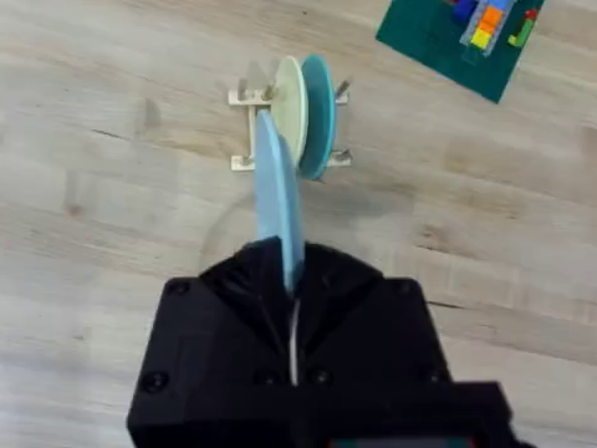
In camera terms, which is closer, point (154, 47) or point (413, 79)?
point (154, 47)

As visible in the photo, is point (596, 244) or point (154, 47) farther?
point (596, 244)

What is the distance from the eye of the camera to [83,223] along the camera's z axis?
1.513 ft

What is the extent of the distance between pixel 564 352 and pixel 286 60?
0.461 meters

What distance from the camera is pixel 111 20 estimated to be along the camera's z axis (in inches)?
18.23

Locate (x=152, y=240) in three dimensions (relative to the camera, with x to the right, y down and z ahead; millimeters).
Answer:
(-153, 18, 472)

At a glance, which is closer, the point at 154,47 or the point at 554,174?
the point at 154,47

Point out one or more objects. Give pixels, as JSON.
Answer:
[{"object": "light blue plate", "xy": [271, 187]}]

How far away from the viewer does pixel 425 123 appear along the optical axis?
0.516m

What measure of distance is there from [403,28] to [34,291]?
0.484 meters

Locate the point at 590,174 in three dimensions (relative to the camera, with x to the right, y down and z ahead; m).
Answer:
(0.347, -0.059, 0.547)

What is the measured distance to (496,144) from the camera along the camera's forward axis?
52.9 cm

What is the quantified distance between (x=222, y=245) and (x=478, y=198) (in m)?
0.295

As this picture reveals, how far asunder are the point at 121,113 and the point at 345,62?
246mm

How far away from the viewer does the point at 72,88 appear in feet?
1.503

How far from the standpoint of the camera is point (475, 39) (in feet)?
1.478

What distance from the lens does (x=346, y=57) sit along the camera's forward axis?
50.1 centimetres

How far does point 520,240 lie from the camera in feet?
1.753
